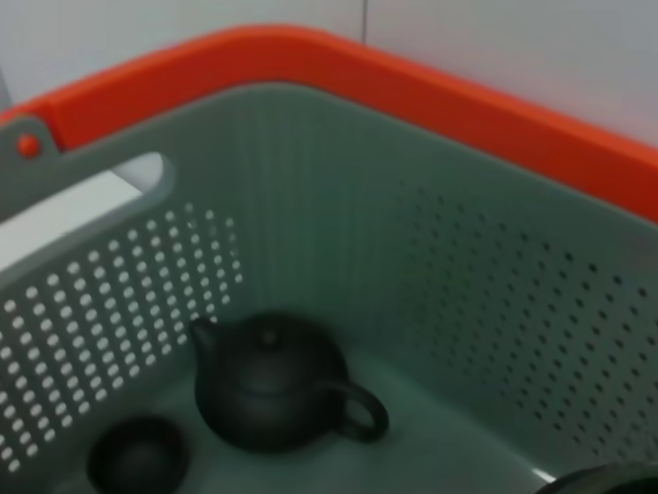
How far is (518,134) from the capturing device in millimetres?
275

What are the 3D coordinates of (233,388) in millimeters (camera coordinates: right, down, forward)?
(-49, 72, 357)

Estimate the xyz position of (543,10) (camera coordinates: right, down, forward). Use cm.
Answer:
(8.4, -9.3, 27.8)

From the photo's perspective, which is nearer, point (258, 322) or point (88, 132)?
point (88, 132)

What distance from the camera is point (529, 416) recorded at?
35.2 centimetres

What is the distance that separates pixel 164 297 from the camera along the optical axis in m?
0.361

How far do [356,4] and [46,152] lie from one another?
158 millimetres

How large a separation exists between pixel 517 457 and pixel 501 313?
9.5 centimetres

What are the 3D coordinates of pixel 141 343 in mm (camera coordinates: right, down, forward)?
(-98, 50, 367)

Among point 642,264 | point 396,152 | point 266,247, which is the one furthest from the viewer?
point 266,247

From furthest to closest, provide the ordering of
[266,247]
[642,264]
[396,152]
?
1. [266,247]
2. [396,152]
3. [642,264]

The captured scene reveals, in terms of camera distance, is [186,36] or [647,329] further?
[186,36]

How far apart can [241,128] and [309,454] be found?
17.6cm

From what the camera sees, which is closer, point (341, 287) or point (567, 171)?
point (567, 171)

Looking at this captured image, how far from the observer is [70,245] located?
308 millimetres

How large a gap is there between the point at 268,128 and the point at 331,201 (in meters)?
0.049

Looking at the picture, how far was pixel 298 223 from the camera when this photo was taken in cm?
37.3

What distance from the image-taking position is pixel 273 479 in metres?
0.366

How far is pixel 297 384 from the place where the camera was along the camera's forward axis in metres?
0.356

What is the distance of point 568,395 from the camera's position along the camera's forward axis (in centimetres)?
32.6

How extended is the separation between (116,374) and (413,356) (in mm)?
159

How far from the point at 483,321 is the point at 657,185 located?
112 mm

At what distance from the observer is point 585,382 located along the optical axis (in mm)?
315
